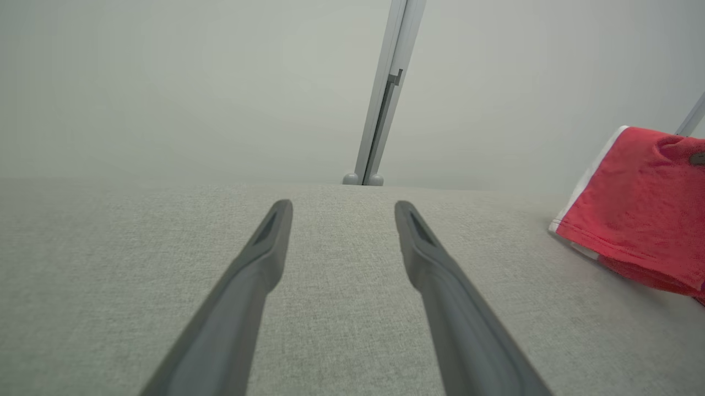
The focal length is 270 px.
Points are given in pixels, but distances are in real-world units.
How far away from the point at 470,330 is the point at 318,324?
0.486ft

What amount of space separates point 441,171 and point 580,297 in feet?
1.78

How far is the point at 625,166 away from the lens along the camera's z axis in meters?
0.31

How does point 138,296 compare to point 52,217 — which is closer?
point 138,296

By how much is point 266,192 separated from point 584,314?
13.76 inches

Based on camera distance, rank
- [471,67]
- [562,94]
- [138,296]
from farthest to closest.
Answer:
1. [562,94]
2. [471,67]
3. [138,296]

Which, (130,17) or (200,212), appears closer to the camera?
(200,212)

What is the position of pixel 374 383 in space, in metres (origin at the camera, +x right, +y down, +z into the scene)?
(0.013, 0.117, 0.159)

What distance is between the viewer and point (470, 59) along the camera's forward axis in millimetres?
620

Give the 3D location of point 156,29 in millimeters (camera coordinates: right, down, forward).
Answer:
(-348, -284, 468)

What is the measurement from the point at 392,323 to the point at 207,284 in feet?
0.46

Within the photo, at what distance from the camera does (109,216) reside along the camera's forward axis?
0.816 feet

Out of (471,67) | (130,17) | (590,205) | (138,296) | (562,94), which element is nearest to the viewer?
(138,296)

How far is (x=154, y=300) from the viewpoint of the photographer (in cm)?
18.1

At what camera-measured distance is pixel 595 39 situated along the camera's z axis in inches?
25.80

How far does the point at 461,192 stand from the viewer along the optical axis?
427 mm

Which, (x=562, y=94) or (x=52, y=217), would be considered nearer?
(x=52, y=217)

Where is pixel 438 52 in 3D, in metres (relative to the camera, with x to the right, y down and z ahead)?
(0.192, -0.304, 0.598)

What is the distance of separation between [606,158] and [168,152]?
29.97 inches

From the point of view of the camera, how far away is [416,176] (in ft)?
2.50

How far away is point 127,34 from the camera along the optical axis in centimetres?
46.1

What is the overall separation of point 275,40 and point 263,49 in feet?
0.10

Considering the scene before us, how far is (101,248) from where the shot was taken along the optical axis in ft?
0.70
